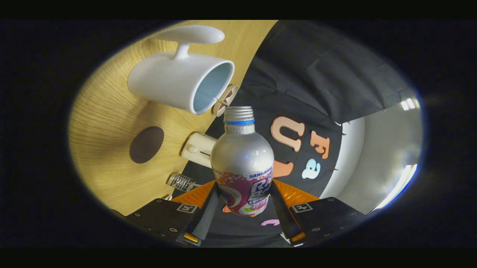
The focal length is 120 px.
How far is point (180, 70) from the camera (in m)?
0.076
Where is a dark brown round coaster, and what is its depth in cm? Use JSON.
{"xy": [146, 143], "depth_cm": 16.8}
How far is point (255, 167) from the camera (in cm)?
10.0
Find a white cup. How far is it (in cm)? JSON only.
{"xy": [179, 79], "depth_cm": 7.9}
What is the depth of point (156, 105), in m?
0.146
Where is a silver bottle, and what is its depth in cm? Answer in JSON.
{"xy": [242, 157], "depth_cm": 9.8}
